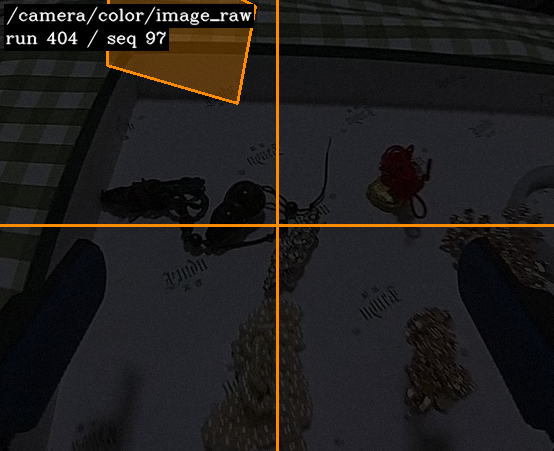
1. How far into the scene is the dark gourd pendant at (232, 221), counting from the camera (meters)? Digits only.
0.185
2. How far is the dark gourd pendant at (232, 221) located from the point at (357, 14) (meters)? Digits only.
0.200
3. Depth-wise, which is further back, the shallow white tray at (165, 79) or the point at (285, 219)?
shallow white tray at (165, 79)
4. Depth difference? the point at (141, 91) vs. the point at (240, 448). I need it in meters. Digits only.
0.099
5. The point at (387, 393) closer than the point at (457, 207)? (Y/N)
Y
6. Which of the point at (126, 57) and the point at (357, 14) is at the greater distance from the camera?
point at (357, 14)
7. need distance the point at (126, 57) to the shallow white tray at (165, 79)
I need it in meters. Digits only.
0.025
